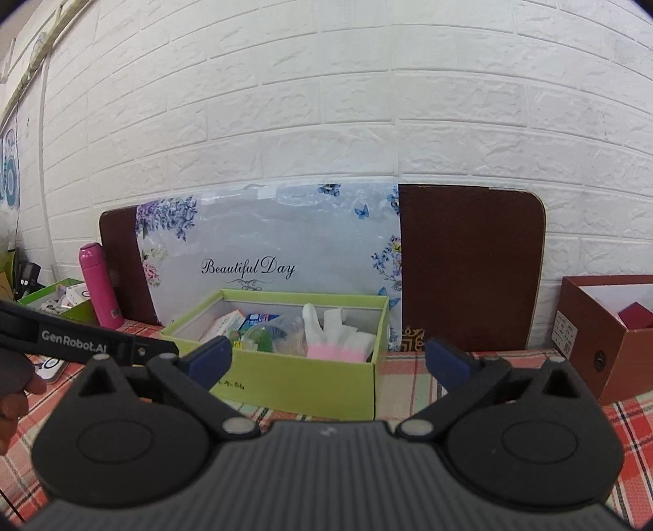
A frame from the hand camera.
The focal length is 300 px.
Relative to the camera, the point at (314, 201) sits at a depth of 16.4 inches.
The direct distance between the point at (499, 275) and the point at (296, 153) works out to 13.5 inches.
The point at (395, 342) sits 17.5 inches from the camera.
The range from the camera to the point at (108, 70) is 18.0 inches.
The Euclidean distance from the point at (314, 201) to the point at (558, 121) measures 15.4 inches.
